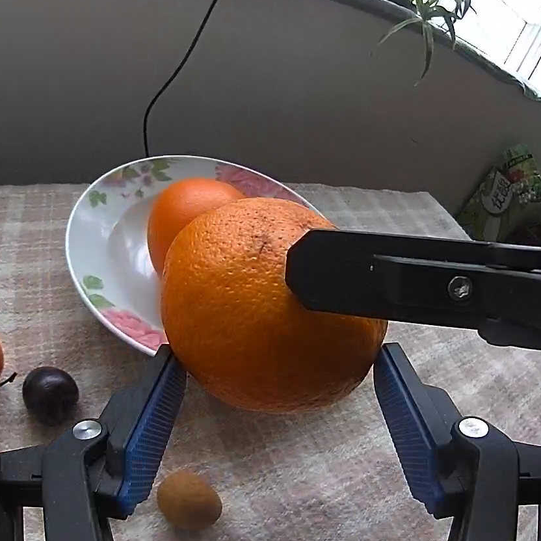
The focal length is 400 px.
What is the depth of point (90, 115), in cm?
36.1
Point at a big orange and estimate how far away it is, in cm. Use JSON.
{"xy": [235, 324], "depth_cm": 9.3}
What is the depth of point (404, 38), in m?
0.46
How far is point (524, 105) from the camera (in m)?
0.66
